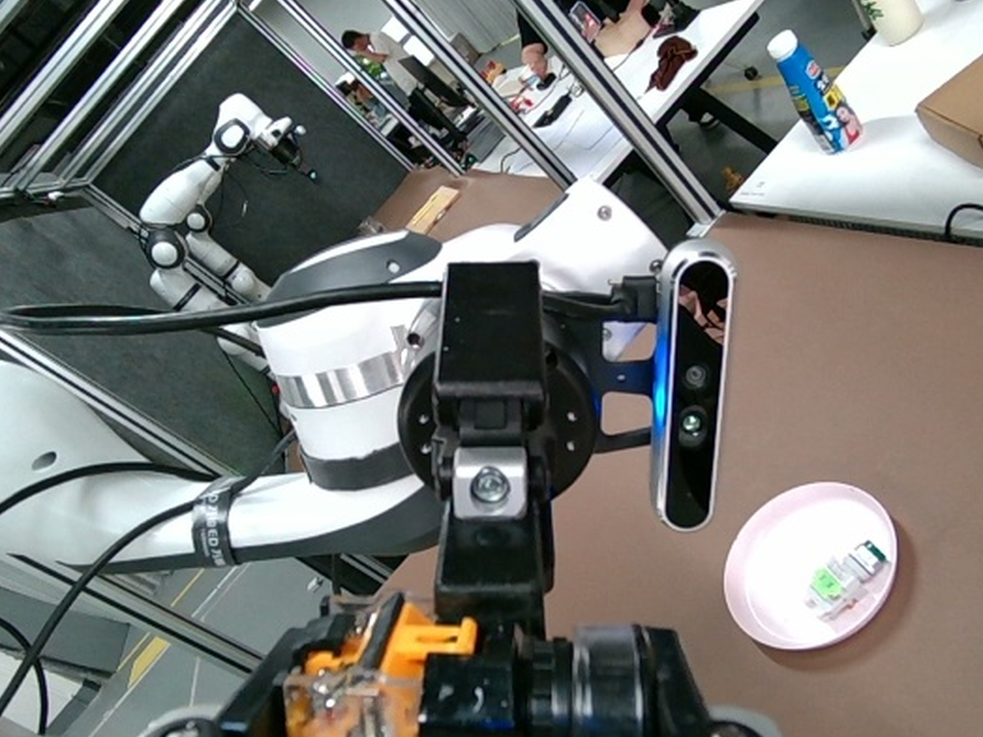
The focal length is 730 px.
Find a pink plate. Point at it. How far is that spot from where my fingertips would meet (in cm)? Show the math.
Where the fingertips would meet: at (485, 662), depth: about 16.4 cm
Pink plate: at (811, 526), depth: about 74.9 cm
Ahead = object depth - fingertip depth = 74.9 - 16.4 = 58.5 cm
Right of the fingertips: about 29.8 cm
Down from the fingertips: about 7.2 cm
Total distance = sqrt(ahead^2 + right^2 + down^2) = sqrt(58.5^2 + 29.8^2 + 7.2^2) = 66.0 cm
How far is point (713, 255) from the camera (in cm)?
22.2
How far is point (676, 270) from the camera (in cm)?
22.5
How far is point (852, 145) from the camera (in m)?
1.121
